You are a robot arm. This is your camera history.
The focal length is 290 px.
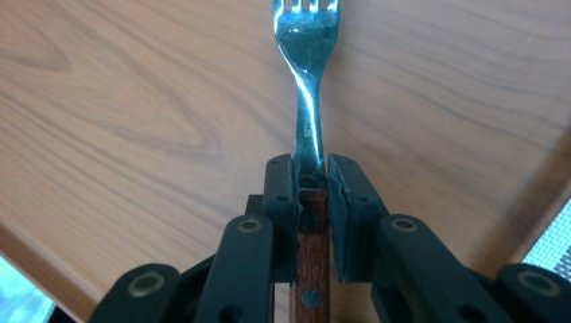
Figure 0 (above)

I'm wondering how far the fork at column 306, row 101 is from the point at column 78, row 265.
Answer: 17.0 centimeters
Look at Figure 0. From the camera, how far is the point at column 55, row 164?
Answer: That's 17.1 centimeters.
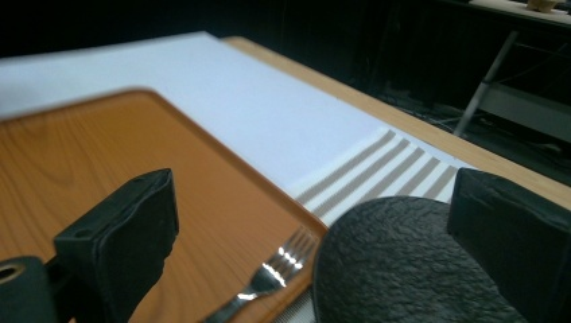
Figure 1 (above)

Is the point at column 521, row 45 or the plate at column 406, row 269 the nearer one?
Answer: The plate at column 406, row 269.
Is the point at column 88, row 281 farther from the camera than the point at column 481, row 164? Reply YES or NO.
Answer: NO
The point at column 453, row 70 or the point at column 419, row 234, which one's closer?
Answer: The point at column 419, row 234 is nearer.
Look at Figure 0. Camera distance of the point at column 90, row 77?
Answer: It's about 16.0 centimeters away.
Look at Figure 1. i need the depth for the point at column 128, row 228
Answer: That's 6.3 centimeters.
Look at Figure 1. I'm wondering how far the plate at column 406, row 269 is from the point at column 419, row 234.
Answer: 4.0 centimeters
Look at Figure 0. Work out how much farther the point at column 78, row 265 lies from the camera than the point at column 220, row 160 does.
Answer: Around 3.0 centimeters, I think.
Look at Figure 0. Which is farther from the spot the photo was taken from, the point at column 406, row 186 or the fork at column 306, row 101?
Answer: The point at column 406, row 186 is farther.
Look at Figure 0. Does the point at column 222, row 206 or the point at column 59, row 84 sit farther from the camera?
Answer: The point at column 59, row 84 is farther.
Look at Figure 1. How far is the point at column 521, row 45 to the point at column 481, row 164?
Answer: Estimated: 140.2 centimeters.
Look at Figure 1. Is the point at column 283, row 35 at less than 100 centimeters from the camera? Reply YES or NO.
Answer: NO
